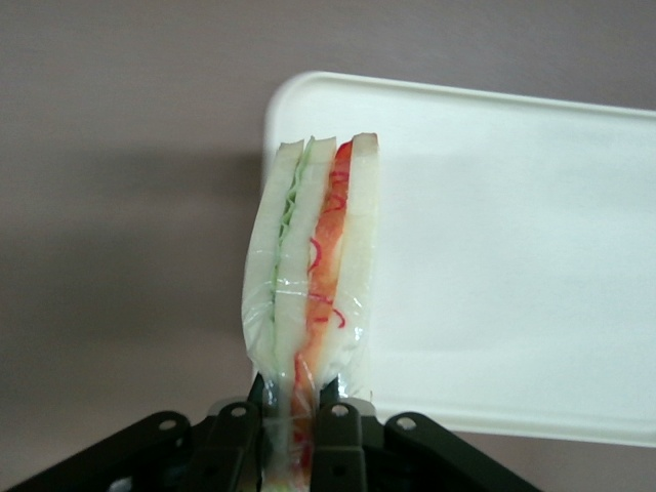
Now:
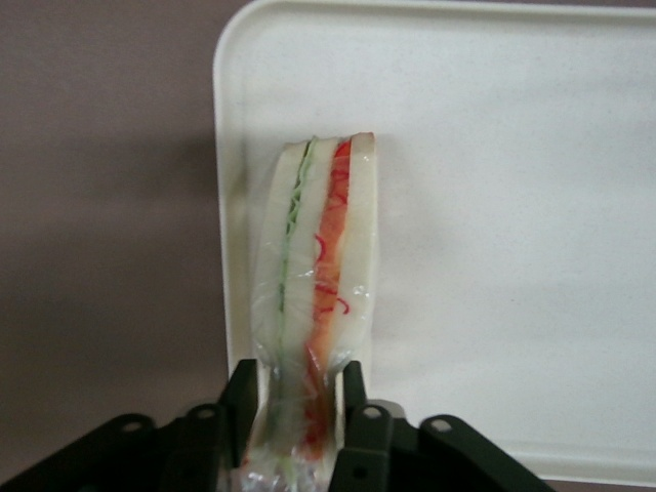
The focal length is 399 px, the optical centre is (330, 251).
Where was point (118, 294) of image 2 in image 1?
[172, 277]
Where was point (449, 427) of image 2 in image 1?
on the gripper
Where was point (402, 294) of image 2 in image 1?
[392, 287]
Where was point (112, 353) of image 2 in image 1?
[160, 325]
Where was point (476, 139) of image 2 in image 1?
[451, 177]
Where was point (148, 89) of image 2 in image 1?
[217, 125]
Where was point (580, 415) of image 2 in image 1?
[520, 386]
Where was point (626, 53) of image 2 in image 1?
[552, 127]
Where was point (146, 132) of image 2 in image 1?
[211, 156]
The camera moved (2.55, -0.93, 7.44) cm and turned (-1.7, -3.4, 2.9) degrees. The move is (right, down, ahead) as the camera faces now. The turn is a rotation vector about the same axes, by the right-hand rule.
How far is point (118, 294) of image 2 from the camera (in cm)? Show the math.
Match in image 1: (172, 277)
Lens distortion: small
Without the rotation = (172, 277) rotated by (1.7, 3.4, -2.9) degrees = (200, 272)
Disparity in x = 200 - 118 = 82 px
Pixels from centre = 200 - 330 = -130 px
Depth = (focal length * move right - pixels from centre * move ahead) / disparity = (399 * 2.55 - (-130) * 7.44) / 82 = (1017.45 - (-967.2)) / 82 = 1984.65 / 82 = 24.2 cm
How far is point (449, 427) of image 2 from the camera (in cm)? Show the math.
Match in image 1: it moves with the camera, so can't triangulate
Estimated depth ≈ 10.6 cm
